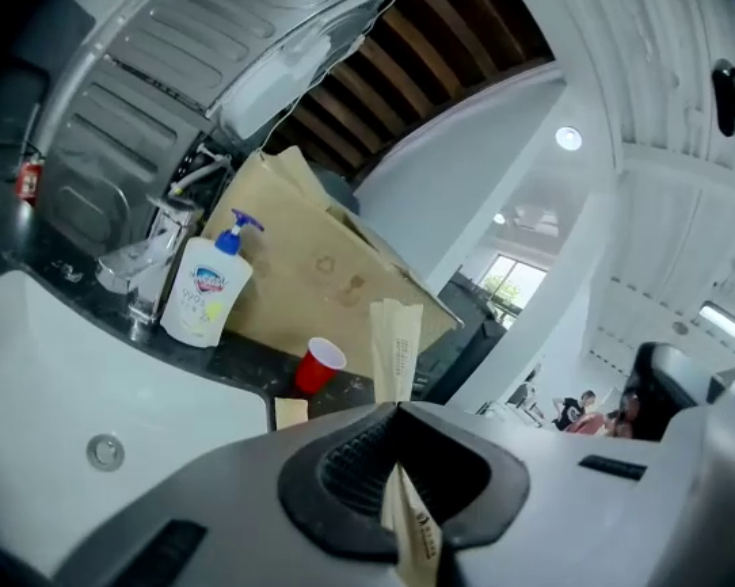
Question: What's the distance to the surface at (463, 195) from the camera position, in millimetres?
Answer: Approximately 782 mm

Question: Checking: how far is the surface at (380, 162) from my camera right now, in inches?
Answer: Approximately 83.3 in

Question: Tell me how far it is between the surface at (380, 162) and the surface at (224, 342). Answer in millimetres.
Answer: Approximately 2424 mm

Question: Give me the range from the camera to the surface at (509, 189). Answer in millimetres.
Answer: Approximately 685 mm

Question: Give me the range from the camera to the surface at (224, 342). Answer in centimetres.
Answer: Approximately 30.6 cm

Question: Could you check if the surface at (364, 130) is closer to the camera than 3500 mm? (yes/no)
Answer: Yes

